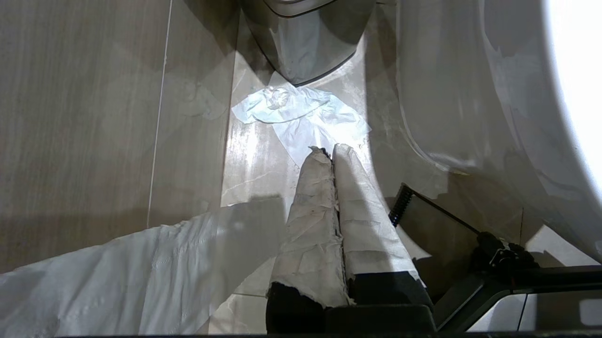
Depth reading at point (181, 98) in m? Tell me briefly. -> Along the camera's viewing axis, point (181, 98) is 0.396 metres out.
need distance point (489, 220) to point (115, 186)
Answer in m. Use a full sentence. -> In the real scene, point (489, 220) and point (115, 186) are separated by 0.641 metres, point to point.
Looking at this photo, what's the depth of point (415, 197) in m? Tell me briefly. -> Looking through the camera, point (415, 197) is about 0.615 metres away.
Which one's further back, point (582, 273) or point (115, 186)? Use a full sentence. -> Of point (582, 273) and point (115, 186), the one with the larger depth is point (582, 273).
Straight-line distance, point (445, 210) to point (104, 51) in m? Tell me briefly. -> The Euclidean distance from point (445, 210) to point (104, 51) measures 0.594 metres.
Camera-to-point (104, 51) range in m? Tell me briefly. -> The image puts point (104, 51) at a depth of 0.250 metres.
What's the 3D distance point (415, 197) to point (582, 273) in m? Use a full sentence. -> The real-world distance between point (415, 197) and point (582, 273) is approximately 0.274 metres.
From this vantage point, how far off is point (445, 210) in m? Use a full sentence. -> From the viewpoint of this photo, point (445, 210) is 0.602 metres away.
